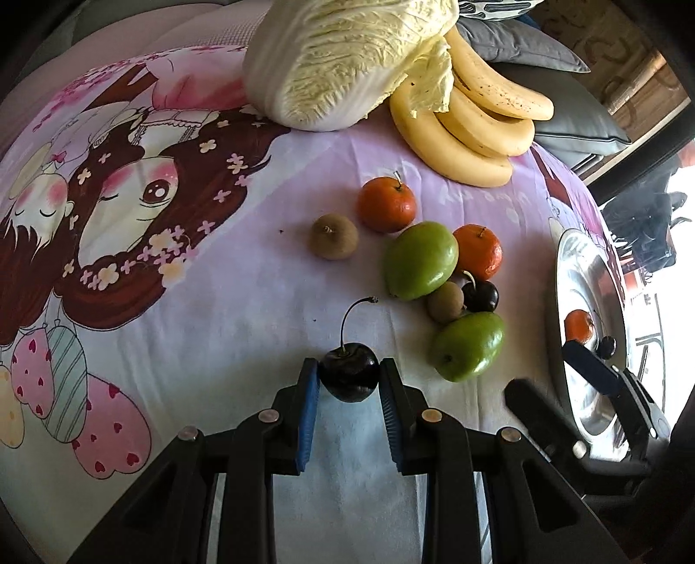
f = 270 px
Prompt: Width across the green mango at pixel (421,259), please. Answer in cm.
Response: about 3.7 centimetres

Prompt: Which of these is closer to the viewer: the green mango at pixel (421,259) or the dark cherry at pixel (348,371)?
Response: the dark cherry

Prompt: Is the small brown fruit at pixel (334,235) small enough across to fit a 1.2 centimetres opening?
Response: no

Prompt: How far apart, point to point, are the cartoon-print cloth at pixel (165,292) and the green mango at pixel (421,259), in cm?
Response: about 14.2 centimetres

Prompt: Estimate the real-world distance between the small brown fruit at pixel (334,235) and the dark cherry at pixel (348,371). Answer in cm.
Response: about 7.0 centimetres

